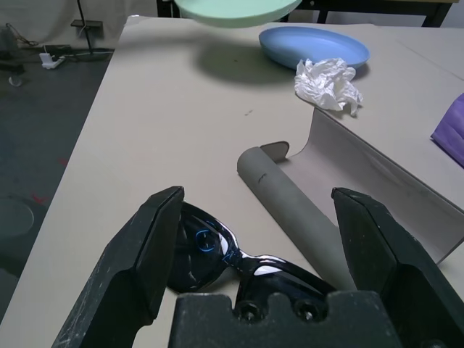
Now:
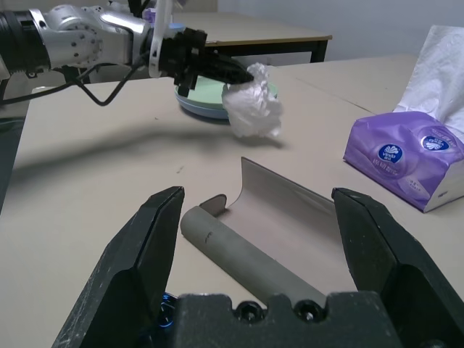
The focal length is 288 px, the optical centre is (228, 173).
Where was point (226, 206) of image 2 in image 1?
[287, 156]
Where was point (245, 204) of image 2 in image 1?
[307, 158]
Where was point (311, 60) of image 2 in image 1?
[423, 24]
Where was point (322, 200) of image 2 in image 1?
[394, 168]
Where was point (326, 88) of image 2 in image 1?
[433, 57]
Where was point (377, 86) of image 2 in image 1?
out of view
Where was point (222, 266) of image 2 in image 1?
[269, 209]
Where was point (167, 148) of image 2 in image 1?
[239, 89]
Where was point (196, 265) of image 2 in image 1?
[244, 202]
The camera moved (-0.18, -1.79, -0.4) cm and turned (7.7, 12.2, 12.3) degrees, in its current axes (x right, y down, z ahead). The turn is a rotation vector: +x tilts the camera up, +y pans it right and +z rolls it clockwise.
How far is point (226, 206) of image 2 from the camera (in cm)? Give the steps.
Match in image 1: (287, 156)
Lens distortion: small
With the camera's turn undone = (287, 156) rotated by (-7.7, -12.2, -12.3) degrees = (224, 189)
Parallax in y = 189 - 206 = -17 px
Pixels from centre = 189 - 173 = 16 px
Depth = (focal length × move down - pixels from centre × move ahead) / parallax = (288 × (-1.79) - 16 × (-0.4)) / (-17) = (-515.52 - (-6.4)) / (-17) = -509.12 / (-17) = 29.9 cm
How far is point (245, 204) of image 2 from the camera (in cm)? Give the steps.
Match in image 1: (307, 158)
Lens distortion: small
With the camera's turn undone = (307, 158) rotated by (-7.7, -12.2, -12.3) degrees = (243, 187)
Parallax in y = 187 - 204 = -17 px
Pixels from centre = 187 - 173 = 14 px
Depth = (focal length × move down - pixels from centre × move ahead) / parallax = (288 × (-1.79) - 14 × (-0.4)) / (-17) = (-515.52 - (-5.6)) / (-17) = -509.92 / (-17) = 30.0 cm
